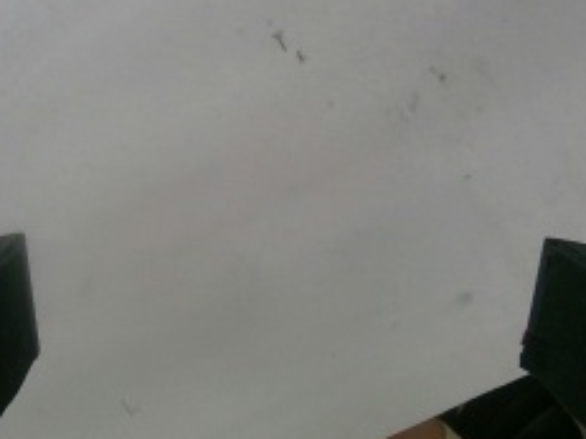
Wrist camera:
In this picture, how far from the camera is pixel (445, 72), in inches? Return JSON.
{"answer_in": 8.4}
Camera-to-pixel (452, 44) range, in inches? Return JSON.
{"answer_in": 8.3}
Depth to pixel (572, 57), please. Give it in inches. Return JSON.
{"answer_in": 8.4}
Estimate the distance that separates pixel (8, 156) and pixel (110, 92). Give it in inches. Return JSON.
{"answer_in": 2.0}
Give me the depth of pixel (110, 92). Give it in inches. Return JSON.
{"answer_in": 8.3}
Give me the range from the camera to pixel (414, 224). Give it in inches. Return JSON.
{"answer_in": 8.8}
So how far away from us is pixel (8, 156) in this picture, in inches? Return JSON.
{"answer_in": 8.4}
